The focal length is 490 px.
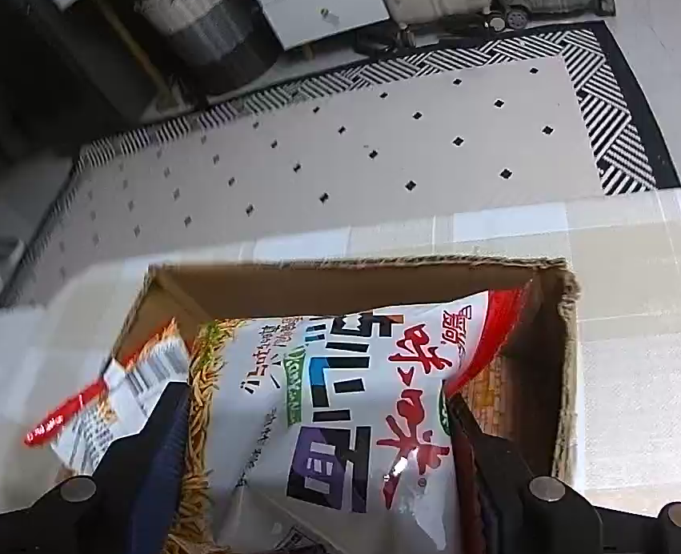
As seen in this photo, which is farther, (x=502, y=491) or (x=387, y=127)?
(x=387, y=127)

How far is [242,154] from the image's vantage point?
142.2 centimetres

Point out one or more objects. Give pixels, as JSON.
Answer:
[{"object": "box", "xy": [558, 360]}]

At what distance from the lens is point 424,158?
112.9 cm

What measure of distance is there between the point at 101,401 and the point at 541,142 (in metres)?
1.068

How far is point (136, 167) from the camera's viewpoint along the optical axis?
1657 millimetres

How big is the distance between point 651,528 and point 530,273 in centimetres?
11.1

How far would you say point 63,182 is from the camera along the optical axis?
74.01 inches

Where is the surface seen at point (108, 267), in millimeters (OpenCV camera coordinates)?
(-242, -9, 476)

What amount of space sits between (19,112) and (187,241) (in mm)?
1434

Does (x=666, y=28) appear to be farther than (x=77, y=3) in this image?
No

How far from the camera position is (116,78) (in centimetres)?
173.6

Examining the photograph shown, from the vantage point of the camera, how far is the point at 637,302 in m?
0.239

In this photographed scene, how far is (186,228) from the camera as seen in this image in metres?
1.342

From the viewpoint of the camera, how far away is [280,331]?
0.122m

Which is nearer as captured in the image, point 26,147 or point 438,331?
point 438,331

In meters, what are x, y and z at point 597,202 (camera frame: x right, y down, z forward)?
(0.167, -0.047, 0.286)

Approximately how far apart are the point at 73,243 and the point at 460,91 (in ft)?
4.526
